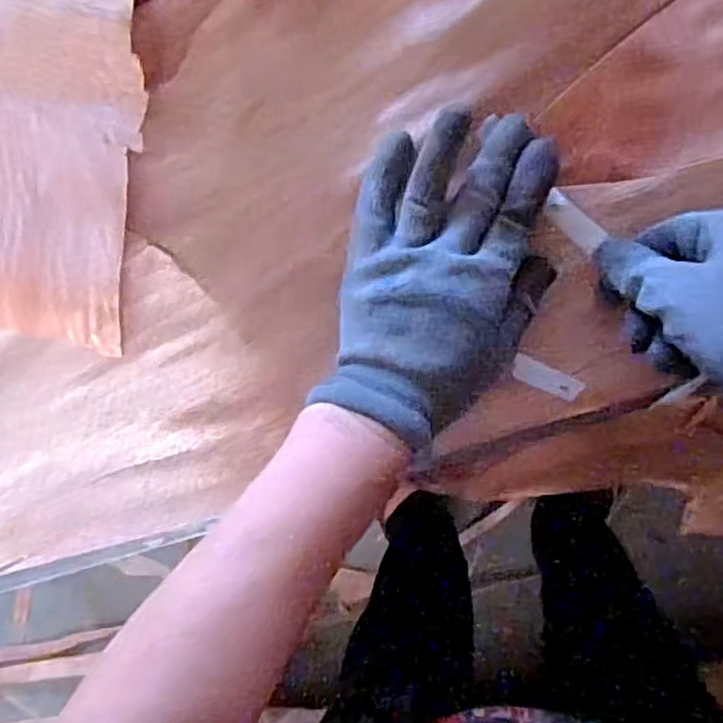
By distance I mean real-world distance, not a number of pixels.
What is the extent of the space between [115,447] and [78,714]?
16.1cm

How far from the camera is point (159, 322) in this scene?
406 mm

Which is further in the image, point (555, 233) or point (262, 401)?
point (262, 401)

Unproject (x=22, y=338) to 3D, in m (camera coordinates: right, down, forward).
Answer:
(-0.193, -0.013, 0.418)

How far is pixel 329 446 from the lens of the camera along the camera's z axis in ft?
1.12

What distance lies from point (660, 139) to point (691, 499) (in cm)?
81.2

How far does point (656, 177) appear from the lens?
364 mm

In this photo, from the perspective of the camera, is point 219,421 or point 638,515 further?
point 638,515

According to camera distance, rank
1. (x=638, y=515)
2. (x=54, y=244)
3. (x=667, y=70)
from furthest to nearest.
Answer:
(x=638, y=515) > (x=54, y=244) > (x=667, y=70)

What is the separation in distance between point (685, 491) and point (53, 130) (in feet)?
3.15

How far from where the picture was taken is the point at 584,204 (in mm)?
370

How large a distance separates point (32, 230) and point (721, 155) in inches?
13.97

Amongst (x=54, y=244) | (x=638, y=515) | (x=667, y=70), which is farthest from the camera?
(x=638, y=515)

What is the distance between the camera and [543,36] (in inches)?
13.94

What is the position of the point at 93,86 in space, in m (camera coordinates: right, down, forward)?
(-0.133, -0.136, 0.363)

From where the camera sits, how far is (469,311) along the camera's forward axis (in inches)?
13.53

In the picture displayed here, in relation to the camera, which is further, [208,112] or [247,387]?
[247,387]

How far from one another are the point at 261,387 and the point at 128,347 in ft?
0.26

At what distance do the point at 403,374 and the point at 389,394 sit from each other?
12mm

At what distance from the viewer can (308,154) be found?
1.258 feet

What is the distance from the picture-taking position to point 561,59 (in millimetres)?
357

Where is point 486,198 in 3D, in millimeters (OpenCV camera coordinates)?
(60, -79, 353)

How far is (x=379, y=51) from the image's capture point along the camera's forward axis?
36.4cm
